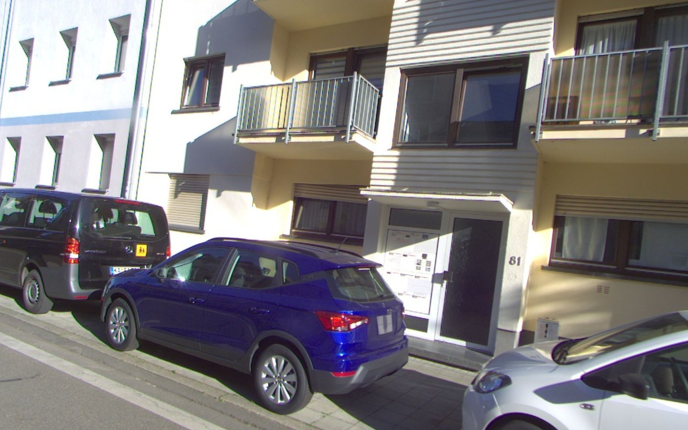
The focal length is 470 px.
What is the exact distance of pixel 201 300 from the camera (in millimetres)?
4829

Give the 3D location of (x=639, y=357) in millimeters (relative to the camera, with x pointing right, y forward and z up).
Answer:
(1957, 3097, -913)

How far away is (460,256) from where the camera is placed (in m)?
7.77

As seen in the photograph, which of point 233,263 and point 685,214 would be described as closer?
point 233,263

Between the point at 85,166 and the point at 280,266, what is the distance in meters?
10.6

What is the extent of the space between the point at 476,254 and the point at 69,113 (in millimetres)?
12316

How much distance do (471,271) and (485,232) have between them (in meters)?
0.65

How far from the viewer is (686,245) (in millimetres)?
6743

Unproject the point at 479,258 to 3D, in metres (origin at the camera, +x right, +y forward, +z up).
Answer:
(2.18, 7.59, -0.69)

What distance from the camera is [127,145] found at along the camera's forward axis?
39.3ft

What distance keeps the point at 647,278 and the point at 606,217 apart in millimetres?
1005

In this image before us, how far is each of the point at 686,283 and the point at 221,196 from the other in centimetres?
850

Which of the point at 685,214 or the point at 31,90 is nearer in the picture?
the point at 685,214

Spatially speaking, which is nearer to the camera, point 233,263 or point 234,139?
point 233,263

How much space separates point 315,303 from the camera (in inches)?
169

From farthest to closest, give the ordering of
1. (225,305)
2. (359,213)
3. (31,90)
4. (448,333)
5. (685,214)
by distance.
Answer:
(31,90), (359,213), (448,333), (685,214), (225,305)

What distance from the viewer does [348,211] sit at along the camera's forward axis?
994 centimetres

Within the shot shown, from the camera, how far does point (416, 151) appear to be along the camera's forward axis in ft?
26.7

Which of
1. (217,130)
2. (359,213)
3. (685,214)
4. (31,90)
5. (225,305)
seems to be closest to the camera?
(225,305)

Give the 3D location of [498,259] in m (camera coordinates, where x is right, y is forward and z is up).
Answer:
(2.44, 7.42, -0.68)

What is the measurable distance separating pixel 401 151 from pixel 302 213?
3.48 metres

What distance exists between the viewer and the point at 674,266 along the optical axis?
678cm

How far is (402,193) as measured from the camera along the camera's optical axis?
23.8 ft
